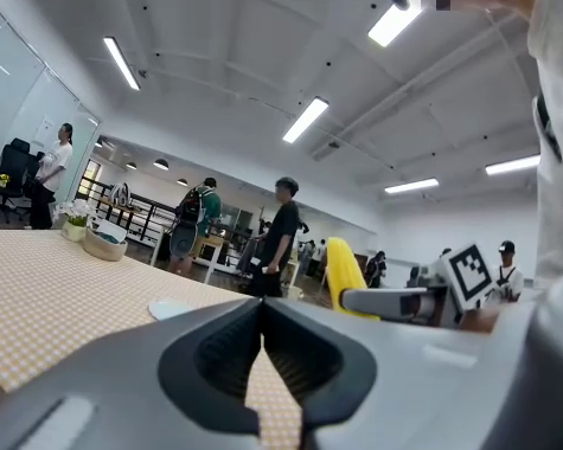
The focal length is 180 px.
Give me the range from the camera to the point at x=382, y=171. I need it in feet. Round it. 14 ft.
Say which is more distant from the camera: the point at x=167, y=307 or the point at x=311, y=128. The point at x=311, y=128.
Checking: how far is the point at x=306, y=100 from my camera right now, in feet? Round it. 9 ft.
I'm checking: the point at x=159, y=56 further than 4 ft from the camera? Yes.
